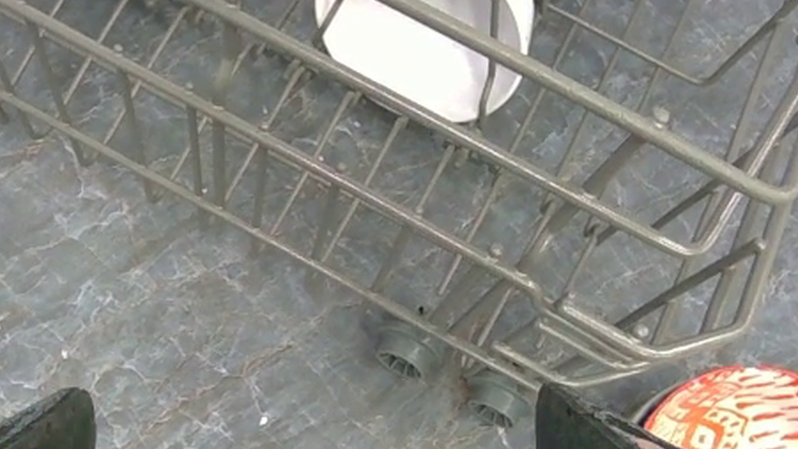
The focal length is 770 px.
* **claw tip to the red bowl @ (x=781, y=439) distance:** 264 mm.
